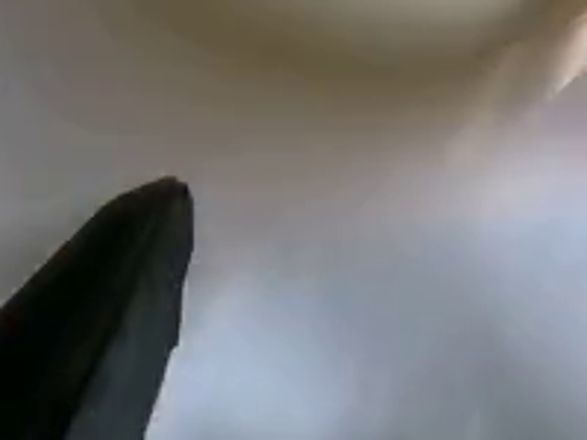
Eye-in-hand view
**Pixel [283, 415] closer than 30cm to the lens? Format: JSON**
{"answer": false}

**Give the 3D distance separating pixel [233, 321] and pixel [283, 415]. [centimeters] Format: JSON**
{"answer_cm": 7}

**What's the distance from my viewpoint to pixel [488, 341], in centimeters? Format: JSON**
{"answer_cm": 63}

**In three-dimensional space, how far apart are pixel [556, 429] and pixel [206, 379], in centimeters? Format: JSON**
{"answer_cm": 24}

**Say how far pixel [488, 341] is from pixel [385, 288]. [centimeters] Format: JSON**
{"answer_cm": 8}

